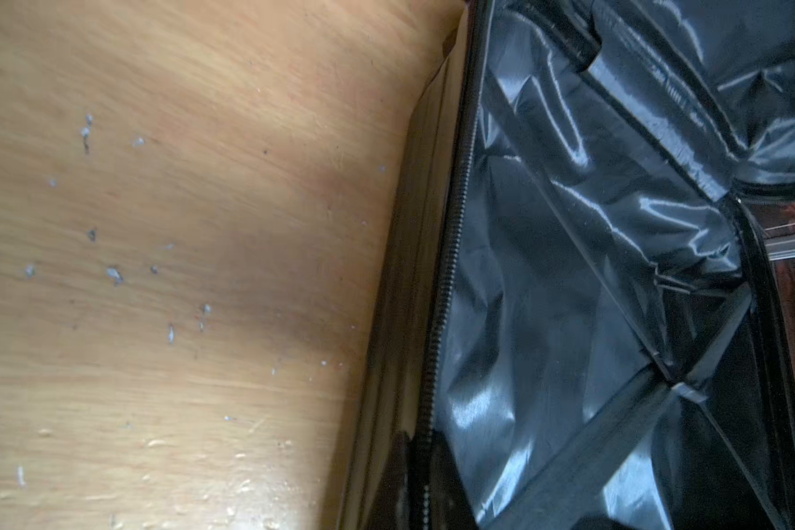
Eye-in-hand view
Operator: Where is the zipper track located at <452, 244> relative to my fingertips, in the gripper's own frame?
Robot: Move 0.014 metres right, 0.052 metres up and 0.025 metres forward.
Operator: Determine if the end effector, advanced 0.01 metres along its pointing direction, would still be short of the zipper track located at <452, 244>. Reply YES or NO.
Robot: YES
